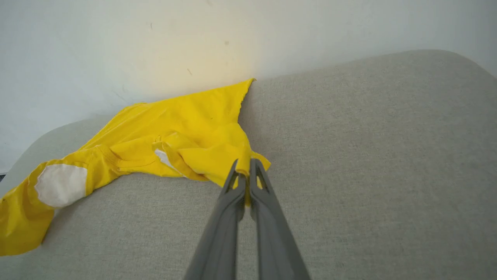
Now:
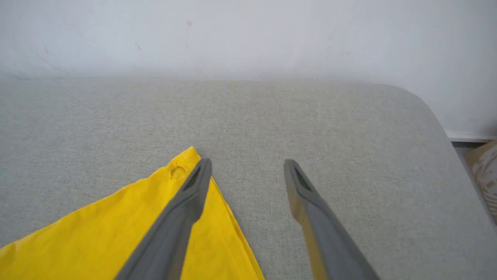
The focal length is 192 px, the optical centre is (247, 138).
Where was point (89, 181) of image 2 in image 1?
hidden
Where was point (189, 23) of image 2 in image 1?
[226, 41]
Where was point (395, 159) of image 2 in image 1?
[437, 101]
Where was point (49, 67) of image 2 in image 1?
[126, 102]
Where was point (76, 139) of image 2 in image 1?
hidden
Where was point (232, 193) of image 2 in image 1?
[280, 149]
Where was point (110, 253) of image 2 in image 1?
hidden
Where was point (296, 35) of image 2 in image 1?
[316, 27]
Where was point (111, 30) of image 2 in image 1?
[170, 61]
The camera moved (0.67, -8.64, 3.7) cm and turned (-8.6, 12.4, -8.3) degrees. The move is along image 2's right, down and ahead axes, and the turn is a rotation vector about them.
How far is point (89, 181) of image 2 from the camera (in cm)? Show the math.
Match in image 1: hidden, so can't triangulate
Depth by eye ≈ 23.0 cm
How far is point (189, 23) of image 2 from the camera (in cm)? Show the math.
Match in image 1: (226, 41)
Lens distortion: small
Corrected for the turn = (226, 41) rotated by (8.6, -12.4, 8.3) degrees = (197, -9)
Disparity in y = -9 - 23 = -32 px
Pixels from centre = -9 - 138 = -147 px
Depth = (focal length · move down - pixels from centre · move ahead) / disparity = (192 · (-8.64) - (-147) · 3.7) / (-32) = (-1658.88 - (-543.9)) / (-32) = -1114.98 / (-32) = 34.8 cm
